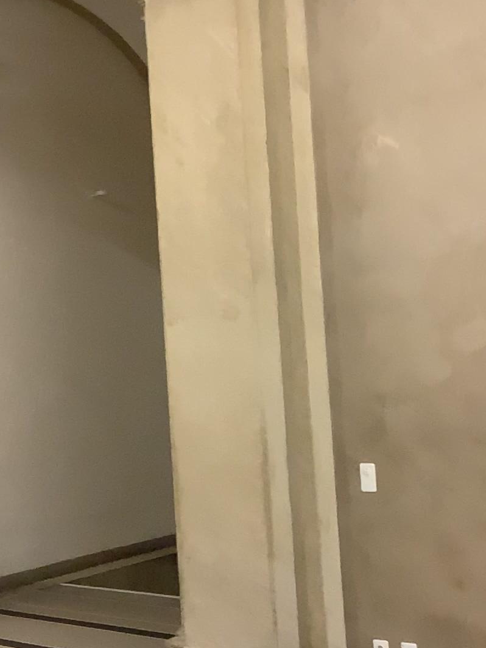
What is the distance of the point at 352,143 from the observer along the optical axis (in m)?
5.02

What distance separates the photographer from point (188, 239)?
4.96 metres

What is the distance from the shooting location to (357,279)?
4986 mm

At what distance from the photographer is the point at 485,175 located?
4572 mm

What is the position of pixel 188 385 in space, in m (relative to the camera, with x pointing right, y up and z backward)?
(-0.28, -0.31, -4.91)

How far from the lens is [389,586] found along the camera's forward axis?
16.0ft

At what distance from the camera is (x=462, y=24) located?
4646 millimetres

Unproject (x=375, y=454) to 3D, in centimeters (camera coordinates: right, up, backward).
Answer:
(68, -66, -494)

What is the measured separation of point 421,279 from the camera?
188 inches

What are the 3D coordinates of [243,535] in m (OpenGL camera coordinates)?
(0.00, -1.09, -4.96)

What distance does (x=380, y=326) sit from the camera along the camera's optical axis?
193 inches

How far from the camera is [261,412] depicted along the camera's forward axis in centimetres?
497
